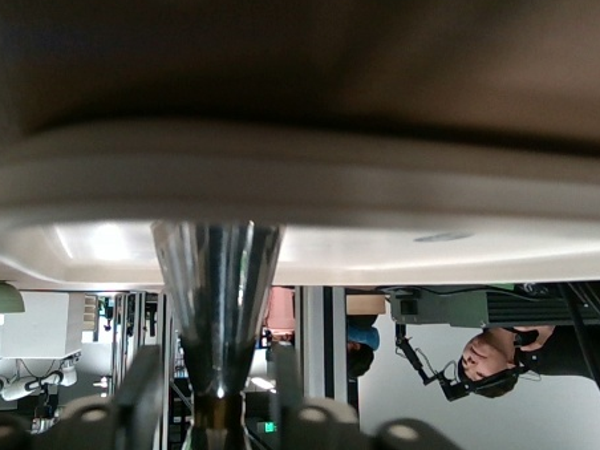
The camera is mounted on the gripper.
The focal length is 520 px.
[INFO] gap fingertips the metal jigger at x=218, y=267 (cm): 6.9
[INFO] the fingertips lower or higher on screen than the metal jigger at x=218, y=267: lower
